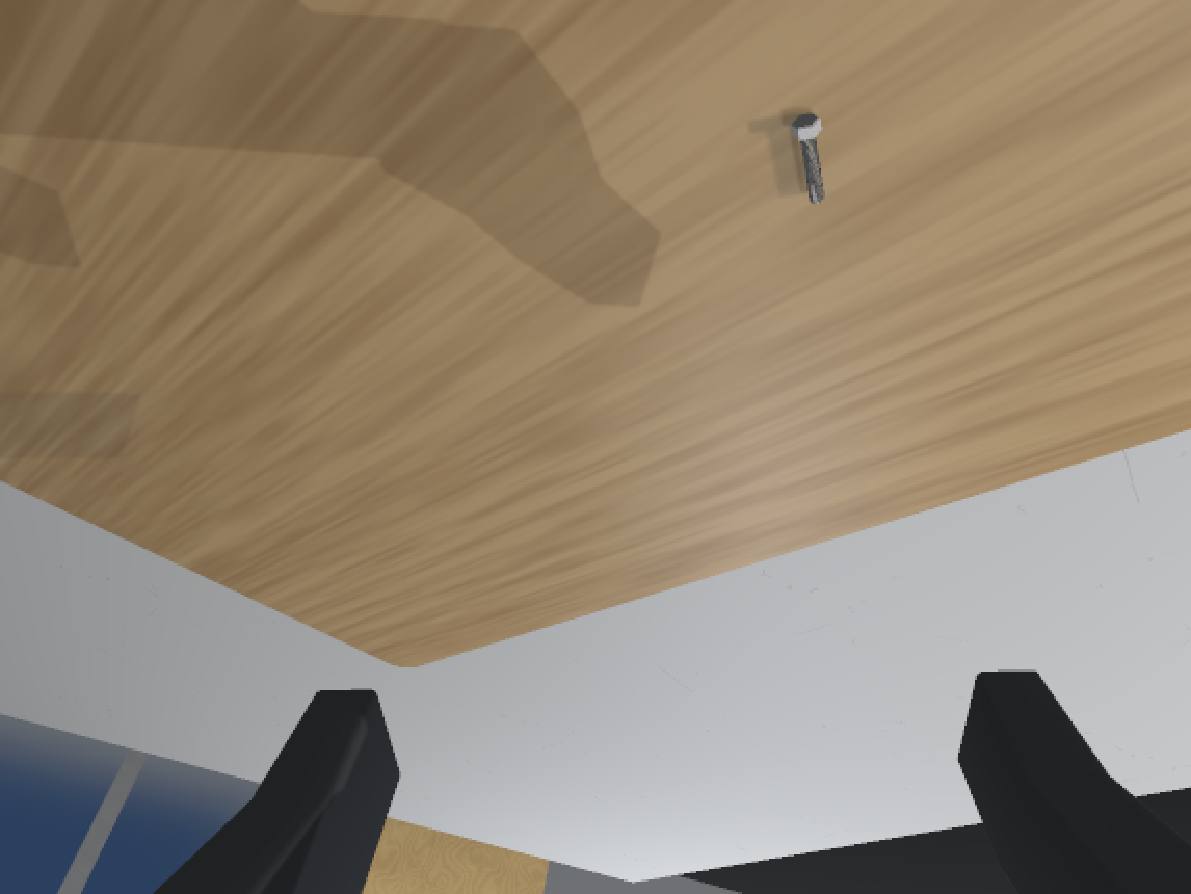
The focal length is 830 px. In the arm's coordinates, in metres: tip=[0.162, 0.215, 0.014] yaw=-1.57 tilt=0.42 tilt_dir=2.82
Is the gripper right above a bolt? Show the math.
Bolt: at (807, 140)
Spot straight below the gripper: (724, 305)
Gap right in the image: about 0.014 m
Gap up in the image: about 0.044 m
Image right, in the arm's axes = (cos(yaw), sin(yaw)) = (cos(-1.57), sin(-1.57)) = (0.001, -1.000)
Image up, in the arm's axes = (-sin(yaw), cos(yaw)) = (1.000, 0.001)
Move = gap right * image right + gap up * image up = 0.014 * (0.001, -1.000) + 0.044 * (1.000, 0.001) = (0.044, -0.014) m
Target = tip + move = (0.162, 0.215) + (0.044, -0.014) = (0.206, 0.201) m
Distance to move = sqrt(0.044^2 + (-0.014)^2) = 0.046 m
Lined up (within 0.02 m)? 0.046 >= 0.02, so no
